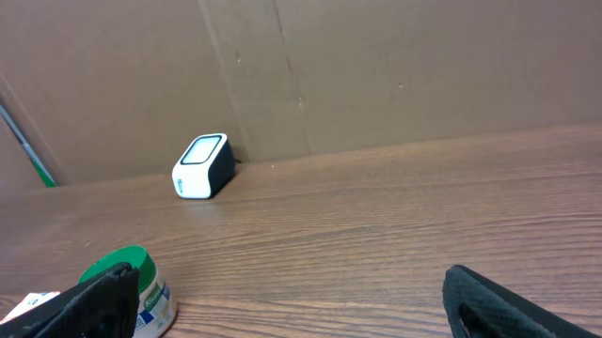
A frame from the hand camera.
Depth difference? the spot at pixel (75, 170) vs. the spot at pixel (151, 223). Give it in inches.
14.0

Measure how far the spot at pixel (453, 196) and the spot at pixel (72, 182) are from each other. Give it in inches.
41.2

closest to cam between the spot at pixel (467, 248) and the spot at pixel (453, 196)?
spot at pixel (467, 248)

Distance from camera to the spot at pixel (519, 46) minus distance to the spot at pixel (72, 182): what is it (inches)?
-17.8

